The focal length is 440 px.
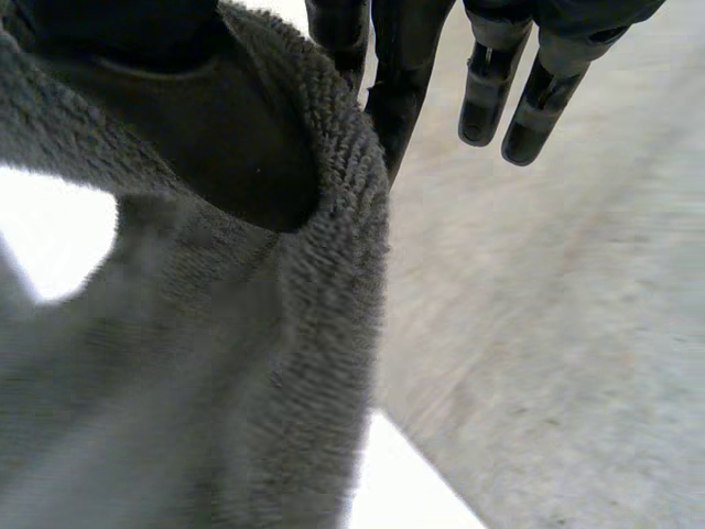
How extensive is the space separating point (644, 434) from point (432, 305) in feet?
1.035

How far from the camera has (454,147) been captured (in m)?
0.737

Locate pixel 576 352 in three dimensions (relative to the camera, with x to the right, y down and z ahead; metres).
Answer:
(0.301, 0.121, 0.570)

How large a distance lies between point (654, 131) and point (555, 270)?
8.96 inches

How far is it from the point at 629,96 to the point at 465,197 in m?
0.265

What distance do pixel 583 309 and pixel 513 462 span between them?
0.226 metres

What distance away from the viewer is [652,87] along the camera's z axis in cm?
59.7

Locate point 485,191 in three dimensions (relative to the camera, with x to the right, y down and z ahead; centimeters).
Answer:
(21.7, -11.1, 68.9)

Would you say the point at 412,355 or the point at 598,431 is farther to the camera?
the point at 412,355

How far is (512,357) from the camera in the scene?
61.1 centimetres

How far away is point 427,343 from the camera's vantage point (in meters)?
0.683

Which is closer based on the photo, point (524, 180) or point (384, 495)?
point (384, 495)

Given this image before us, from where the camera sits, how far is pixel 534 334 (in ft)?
1.978

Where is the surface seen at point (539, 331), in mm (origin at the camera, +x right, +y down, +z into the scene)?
(265, 98, 601)

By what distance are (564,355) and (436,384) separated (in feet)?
0.611

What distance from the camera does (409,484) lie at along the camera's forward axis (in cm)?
56.7

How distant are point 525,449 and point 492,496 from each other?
0.080m

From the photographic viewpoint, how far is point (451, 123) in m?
0.751

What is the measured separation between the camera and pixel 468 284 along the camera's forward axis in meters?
0.670

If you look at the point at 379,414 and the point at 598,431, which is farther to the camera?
the point at 379,414

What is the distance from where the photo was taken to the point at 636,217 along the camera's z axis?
1.869 feet
